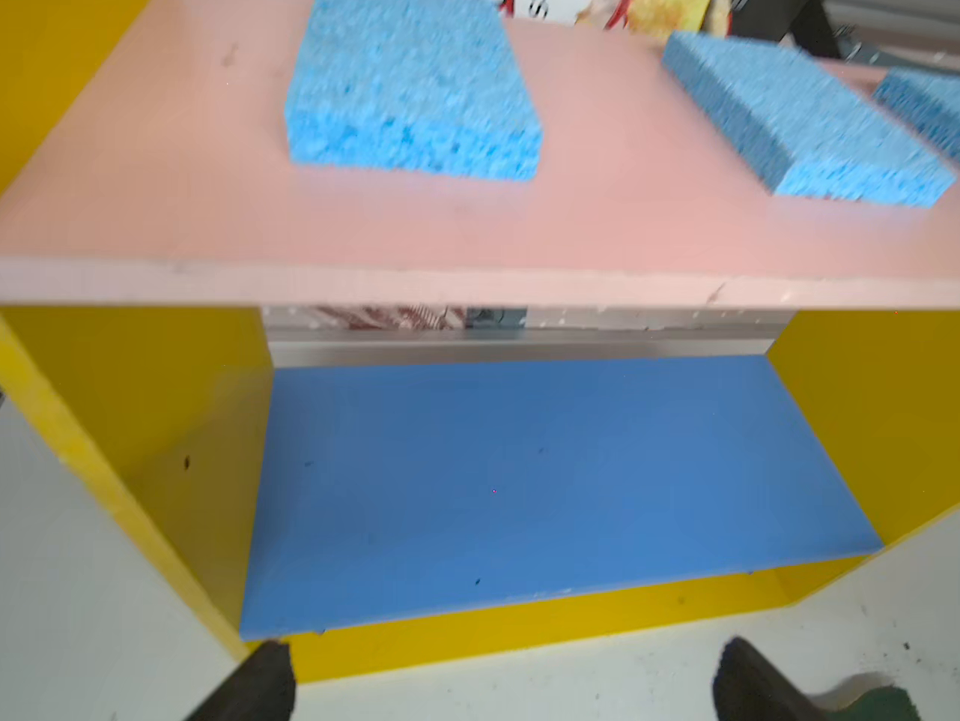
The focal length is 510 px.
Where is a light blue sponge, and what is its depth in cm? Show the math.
Location: (405, 94)
Opposite edges: (296, 66), (524, 85)
Span in the image = √((524 − 296)² + (85 − 66)²) = 229 px
Physical span ≈ 7.4 cm
Distance from the camera = focal length × physical span ÷ span in the image = 510 × 7.4 ÷ 229 = 16.5 cm
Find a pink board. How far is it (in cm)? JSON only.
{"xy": [160, 203], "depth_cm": 13.0}
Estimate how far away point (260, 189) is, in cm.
14.1
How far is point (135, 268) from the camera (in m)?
0.12
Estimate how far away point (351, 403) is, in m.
0.42
